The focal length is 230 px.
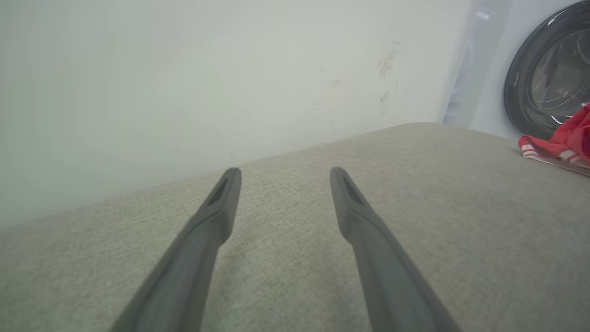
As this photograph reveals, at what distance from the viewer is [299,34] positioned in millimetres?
424

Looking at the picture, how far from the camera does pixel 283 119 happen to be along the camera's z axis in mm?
469

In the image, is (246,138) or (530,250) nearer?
(530,250)

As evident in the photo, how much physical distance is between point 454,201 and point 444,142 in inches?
6.67

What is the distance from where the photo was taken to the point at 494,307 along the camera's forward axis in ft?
0.347

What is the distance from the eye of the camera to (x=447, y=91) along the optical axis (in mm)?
889

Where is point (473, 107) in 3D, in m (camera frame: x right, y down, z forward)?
(0.749, -0.208, 0.927)

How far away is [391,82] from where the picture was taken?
0.643 metres

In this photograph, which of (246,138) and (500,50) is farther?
(500,50)

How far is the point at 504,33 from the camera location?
30.16 inches

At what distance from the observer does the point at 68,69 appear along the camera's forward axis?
25.9 cm

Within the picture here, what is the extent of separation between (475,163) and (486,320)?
21.3 cm

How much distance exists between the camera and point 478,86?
890 mm

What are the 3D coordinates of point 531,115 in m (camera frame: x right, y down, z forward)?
(0.940, -0.161, 0.854)

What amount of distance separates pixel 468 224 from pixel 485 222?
0.051 ft

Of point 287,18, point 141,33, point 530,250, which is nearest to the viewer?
point 530,250

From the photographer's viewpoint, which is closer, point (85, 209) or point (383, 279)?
point (383, 279)

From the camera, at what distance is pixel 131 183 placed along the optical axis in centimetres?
34.4

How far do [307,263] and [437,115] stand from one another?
3.235 ft

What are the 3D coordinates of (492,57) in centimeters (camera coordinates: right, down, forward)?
(74.6, -37.3, 81.9)

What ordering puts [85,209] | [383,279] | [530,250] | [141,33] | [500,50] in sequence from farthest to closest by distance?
[500,50] > [141,33] > [85,209] > [530,250] > [383,279]

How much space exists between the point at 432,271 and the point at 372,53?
550 millimetres

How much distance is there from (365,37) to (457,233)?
50.0cm
